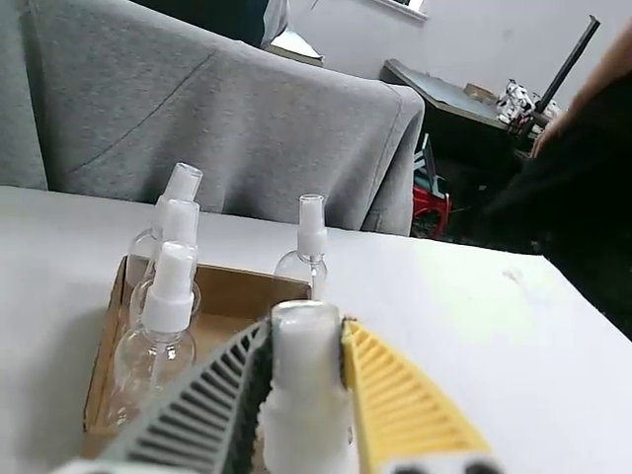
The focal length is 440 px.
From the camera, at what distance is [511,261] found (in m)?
0.658

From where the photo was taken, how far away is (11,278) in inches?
14.23

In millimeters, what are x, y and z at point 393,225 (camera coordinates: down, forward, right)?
(-19, 624, 106)

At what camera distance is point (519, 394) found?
42.6cm

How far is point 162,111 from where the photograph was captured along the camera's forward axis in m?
0.455

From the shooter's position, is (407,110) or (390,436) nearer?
(390,436)

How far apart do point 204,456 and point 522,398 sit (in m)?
0.421

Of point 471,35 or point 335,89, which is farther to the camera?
point 471,35

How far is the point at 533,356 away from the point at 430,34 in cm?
196.2

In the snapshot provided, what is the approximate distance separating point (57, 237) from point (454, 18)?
2.134 m

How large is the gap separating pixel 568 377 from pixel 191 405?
491mm

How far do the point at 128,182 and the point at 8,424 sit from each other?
28.5cm

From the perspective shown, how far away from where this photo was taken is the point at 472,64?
2.200 metres

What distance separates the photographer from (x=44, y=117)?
1.431 ft

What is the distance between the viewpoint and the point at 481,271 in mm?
606

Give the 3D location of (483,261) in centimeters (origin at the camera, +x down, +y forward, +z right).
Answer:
(3.1, 63.2, 23.4)

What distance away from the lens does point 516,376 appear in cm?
44.7

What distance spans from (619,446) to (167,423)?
0.470 m

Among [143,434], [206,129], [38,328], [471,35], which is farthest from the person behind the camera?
[471,35]

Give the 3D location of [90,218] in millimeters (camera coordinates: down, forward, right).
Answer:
(-20, 452, -230)

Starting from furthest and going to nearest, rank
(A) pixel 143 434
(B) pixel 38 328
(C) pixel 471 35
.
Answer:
1. (C) pixel 471 35
2. (B) pixel 38 328
3. (A) pixel 143 434

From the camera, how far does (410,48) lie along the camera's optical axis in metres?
2.109

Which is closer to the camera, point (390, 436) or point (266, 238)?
point (390, 436)
